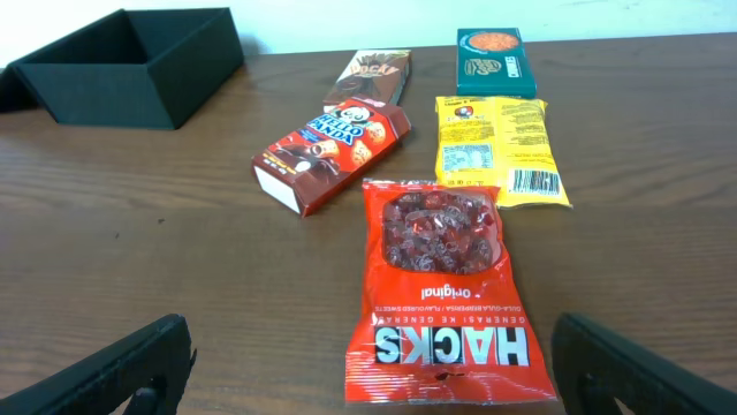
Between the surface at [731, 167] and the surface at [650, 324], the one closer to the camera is the surface at [650, 324].
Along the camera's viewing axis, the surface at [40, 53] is 45cm out.
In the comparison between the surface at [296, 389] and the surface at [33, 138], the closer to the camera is the surface at [296, 389].
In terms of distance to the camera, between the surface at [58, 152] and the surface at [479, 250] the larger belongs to the surface at [58, 152].
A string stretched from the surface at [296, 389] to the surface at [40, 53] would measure 51cm.
